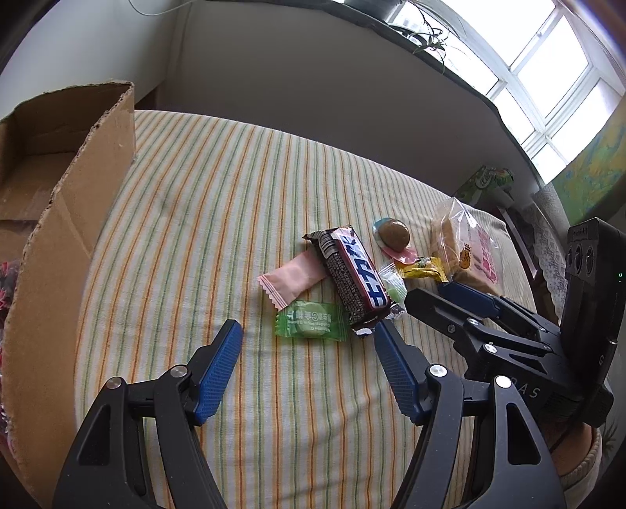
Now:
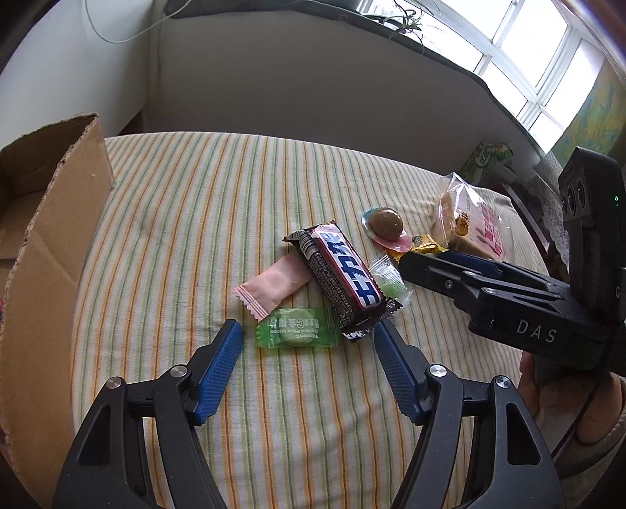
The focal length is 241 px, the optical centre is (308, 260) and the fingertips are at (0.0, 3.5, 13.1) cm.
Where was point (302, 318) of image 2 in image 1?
[316, 311]
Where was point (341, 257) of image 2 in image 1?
[357, 259]
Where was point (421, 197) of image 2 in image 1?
[425, 212]
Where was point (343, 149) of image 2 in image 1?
[359, 157]
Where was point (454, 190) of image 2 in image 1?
[456, 218]
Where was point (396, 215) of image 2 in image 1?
[404, 228]
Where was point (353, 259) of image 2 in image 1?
[366, 262]
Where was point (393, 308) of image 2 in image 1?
[396, 311]
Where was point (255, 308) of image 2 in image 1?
[276, 298]
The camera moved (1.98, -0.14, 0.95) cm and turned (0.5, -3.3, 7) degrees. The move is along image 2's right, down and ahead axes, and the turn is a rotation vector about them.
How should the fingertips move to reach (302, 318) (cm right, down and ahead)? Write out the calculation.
In image 1: (316, 311)
Lens distortion: small
With the camera's turn undone = (316, 311) rotated by (-0.5, 3.3, -7) degrees = (336, 311)
Disparity in x = 336 - 302 = 34 px
Pixels from centre = 336 - 308 = 28 px
Depth = (focal length * move right - pixels from centre * move ahead) / disparity = (241 * 1.98 - 28 * 0.95) / 34 = (477.18 - 26.6) / 34 = 450.58 / 34 = 13.3 cm
Right of the camera = (x - centre x) * depth / focal length = (302 - 308) * 13.3 / 241 = -0.3 cm
Down from the camera = (y - centre y) * depth / focal length = (318 - 260) * 13.3 / 241 = 3.2 cm
From the fingertips = (right, down, depth) - fingertips = (-0.3, 3.2, 13.3) - (0.0, 3.5, 13.1) = (-0.3, -0.3, 0.2) cm
Would the fingertips close on that exact spot? yes
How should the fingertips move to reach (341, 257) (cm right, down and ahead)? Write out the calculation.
In image 1: (357, 259)
Lens distortion: small
With the camera's turn undone = (357, 259) rotated by (-0.5, 3.3, -7) degrees = (371, 254)
Disparity in x = 371 - 341 = 30 px
Pixels from centre = 371 - 308 = 63 px
Depth = (focal length * move right - pixels from centre * move ahead) / disparity = (241 * 1.98 - 63 * 0.95) / 30 = (477.18 - 59.85) / 30 = 417.33 / 30 = 13.9 cm
Right of the camera = (x - centre x) * depth / focal length = (341 - 308) * 13.9 / 241 = 1.9 cm
Down from the camera = (y - centre y) * depth / focal length = (257 - 260) * 13.9 / 241 = -0.2 cm
From the fingertips = (right, down, depth) - fingertips = (1.9, -0.2, 13.9) - (0.0, 3.5, 13.1) = (1.9, -3.7, 0.8) cm
Would the fingertips close on that exact spot? no
